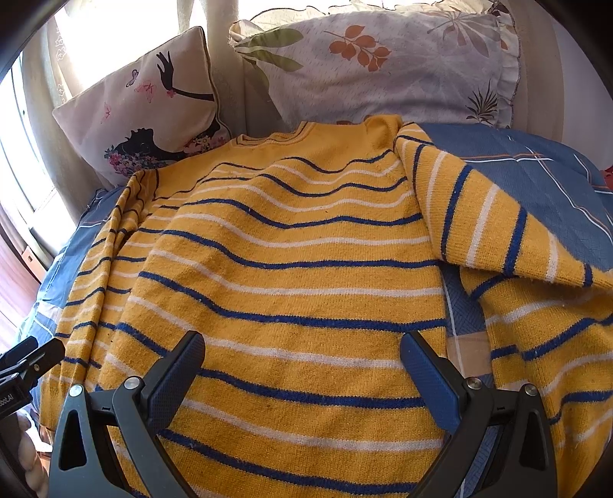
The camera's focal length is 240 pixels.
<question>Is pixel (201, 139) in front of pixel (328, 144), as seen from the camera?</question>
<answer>No</answer>
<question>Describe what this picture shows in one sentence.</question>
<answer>A mustard-yellow striped long-sleeved top is spread out on a bed in front of two decorated pillows, with black gripper jaws reaching in from the bottom of the view.</answer>
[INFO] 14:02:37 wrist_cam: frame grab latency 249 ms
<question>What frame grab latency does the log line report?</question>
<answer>249 ms</answer>
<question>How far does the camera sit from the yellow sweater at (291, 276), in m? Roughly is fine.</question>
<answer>0.15</answer>
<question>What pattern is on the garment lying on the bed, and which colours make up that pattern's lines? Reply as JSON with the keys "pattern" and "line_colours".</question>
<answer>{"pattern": "stripes", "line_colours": ["navy blue", "white"]}</answer>
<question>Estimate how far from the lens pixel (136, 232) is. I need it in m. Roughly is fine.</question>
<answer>0.23</answer>
